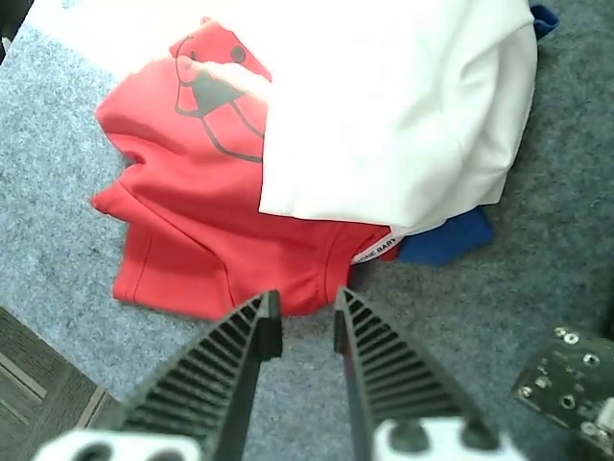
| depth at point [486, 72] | 19.3 cm |
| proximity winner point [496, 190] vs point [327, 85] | point [327, 85] |
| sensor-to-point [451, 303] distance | 25.3 cm |
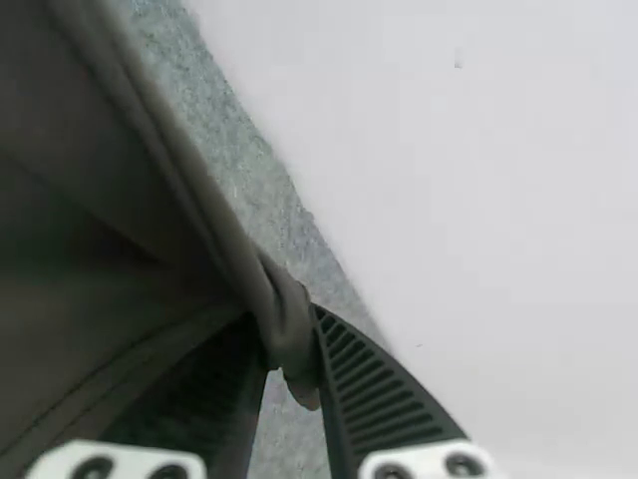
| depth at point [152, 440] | 7.8 cm |
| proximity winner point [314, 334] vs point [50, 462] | point [50, 462] |
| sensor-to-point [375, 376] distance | 10.1 cm |
